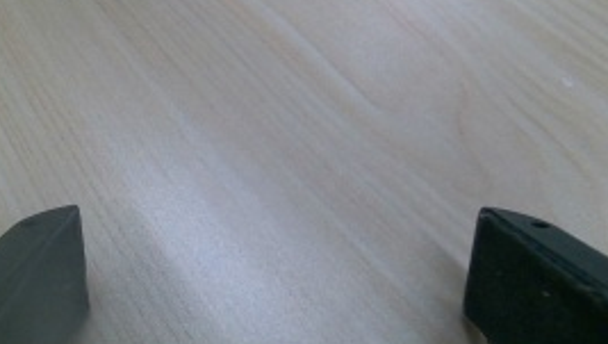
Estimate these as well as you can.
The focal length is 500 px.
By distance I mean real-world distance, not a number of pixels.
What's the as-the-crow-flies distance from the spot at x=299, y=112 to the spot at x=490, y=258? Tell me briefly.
Straight line: 6.3cm.
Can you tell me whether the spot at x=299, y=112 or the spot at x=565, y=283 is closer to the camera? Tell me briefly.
The spot at x=565, y=283 is in front.
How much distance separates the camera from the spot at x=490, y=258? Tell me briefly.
It's about 8.7cm away.
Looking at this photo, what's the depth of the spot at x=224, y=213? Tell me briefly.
Approximately 11.4cm.
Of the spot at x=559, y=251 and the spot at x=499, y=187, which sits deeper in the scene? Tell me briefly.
My answer is the spot at x=499, y=187.
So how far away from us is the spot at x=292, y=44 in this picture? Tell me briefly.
The spot at x=292, y=44 sits about 14.5cm away.
